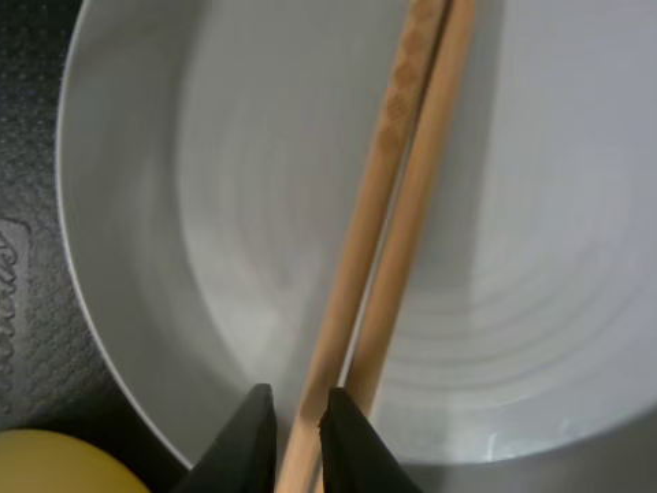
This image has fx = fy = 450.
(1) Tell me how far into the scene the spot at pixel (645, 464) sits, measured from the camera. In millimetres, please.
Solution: ~111 millimetres.
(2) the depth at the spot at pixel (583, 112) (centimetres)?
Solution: ~10.8 centimetres.
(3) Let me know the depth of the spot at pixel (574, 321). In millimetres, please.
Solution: ~115 millimetres.
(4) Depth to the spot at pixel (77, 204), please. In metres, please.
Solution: ~0.110 metres.
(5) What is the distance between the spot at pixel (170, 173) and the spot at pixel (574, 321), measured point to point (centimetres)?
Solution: ~11.4 centimetres.
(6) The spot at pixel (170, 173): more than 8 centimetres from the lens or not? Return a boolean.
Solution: True
